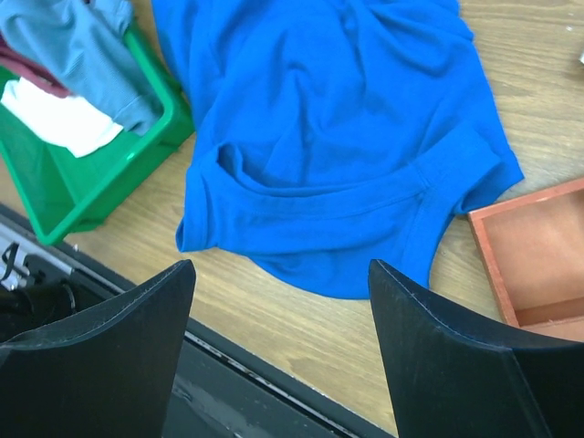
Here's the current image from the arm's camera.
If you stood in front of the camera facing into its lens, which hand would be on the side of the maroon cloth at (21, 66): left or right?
right
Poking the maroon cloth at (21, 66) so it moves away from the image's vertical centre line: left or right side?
right
